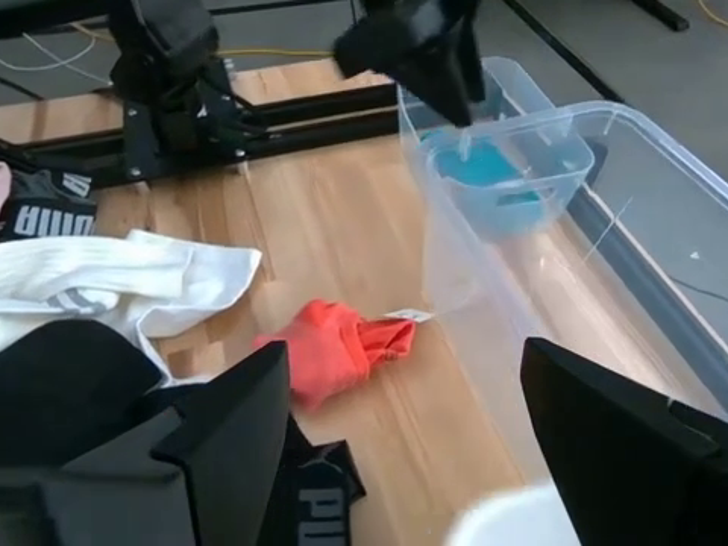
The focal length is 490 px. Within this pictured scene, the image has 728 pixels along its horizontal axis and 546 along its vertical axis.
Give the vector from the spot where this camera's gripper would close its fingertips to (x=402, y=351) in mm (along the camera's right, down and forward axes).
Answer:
(18, 41, 275)

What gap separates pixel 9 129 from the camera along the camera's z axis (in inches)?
22.51

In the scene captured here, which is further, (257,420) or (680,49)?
(680,49)

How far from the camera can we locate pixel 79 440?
27.5 centimetres

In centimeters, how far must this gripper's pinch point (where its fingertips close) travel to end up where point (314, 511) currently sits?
20.1

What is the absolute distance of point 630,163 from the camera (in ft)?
1.27

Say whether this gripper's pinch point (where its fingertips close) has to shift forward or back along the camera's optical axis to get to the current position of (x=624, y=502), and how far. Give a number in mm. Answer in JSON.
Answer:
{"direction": "back", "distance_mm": 37}

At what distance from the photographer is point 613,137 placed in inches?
15.12

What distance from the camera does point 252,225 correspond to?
0.49 m

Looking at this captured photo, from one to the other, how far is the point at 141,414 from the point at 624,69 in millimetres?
2579

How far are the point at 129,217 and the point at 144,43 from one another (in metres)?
0.17

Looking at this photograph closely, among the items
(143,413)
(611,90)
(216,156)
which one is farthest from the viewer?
(611,90)

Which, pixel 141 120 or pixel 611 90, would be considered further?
pixel 611 90

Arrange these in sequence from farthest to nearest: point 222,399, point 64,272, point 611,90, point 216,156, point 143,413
point 611,90
point 216,156
point 64,272
point 143,413
point 222,399

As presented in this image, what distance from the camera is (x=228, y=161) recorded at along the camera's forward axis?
0.53 m

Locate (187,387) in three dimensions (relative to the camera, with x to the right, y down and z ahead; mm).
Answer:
(-118, 77, 334)

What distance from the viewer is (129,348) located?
13.26 inches

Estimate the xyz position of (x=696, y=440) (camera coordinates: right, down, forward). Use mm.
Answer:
(43, 22, 63)

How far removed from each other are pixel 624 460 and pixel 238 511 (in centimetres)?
5.8

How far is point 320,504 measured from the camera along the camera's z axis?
0.27 m

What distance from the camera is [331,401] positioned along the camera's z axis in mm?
379

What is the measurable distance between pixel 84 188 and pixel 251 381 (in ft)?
1.60

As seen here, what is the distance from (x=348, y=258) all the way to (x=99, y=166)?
28.1 centimetres

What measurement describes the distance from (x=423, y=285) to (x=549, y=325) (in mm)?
113

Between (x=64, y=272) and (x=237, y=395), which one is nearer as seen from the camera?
(x=237, y=395)

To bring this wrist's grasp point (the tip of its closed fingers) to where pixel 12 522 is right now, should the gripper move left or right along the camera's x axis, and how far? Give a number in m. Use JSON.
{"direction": "left", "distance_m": 0.038}

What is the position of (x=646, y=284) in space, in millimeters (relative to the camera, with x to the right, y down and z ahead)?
(246, 10, 427)
